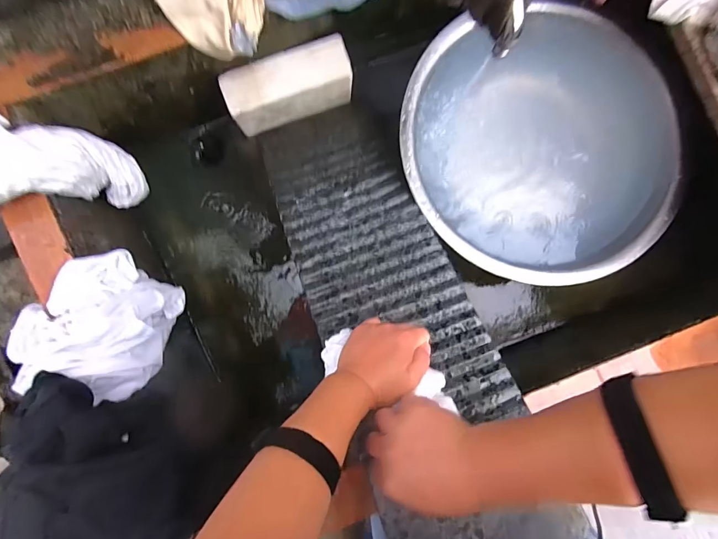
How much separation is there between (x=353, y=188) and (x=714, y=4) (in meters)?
0.52

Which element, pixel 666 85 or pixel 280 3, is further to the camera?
pixel 666 85

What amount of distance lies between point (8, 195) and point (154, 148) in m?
0.27

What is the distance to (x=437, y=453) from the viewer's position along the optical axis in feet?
1.04

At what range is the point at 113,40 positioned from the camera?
473mm

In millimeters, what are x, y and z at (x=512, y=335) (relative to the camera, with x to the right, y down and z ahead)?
(286, 123, 701)

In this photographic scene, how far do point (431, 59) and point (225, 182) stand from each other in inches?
16.46

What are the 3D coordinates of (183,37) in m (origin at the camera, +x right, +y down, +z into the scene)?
(-0.222, -0.294, 0.474)

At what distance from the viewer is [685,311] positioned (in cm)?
64.3

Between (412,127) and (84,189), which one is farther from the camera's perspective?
(412,127)

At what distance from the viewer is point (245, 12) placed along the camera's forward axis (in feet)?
1.51

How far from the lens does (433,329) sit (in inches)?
19.25

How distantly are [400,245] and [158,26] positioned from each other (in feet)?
1.38

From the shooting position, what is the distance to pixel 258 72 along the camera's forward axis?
563mm

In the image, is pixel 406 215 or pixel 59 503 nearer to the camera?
pixel 59 503

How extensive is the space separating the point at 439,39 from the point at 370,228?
0.32 m

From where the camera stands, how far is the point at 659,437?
21.4cm

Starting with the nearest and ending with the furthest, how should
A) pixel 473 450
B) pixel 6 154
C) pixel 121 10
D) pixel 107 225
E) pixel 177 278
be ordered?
pixel 473 450, pixel 6 154, pixel 121 10, pixel 107 225, pixel 177 278

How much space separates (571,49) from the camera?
62.2cm

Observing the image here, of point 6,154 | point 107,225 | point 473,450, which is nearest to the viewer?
point 473,450

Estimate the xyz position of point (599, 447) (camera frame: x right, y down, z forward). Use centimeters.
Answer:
(15.3, 11.3, 23.9)

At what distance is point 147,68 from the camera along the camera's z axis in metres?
0.51

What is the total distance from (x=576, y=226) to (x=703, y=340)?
225 mm
